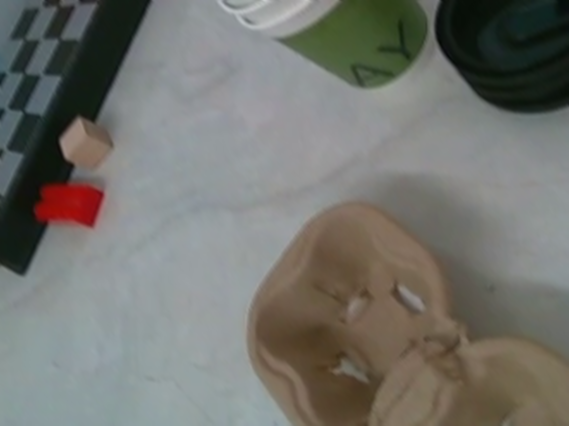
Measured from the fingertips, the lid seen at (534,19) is 29.4 cm away.
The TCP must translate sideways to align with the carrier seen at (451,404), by 5.9 cm to the right.
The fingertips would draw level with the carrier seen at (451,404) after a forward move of 13.2 cm.
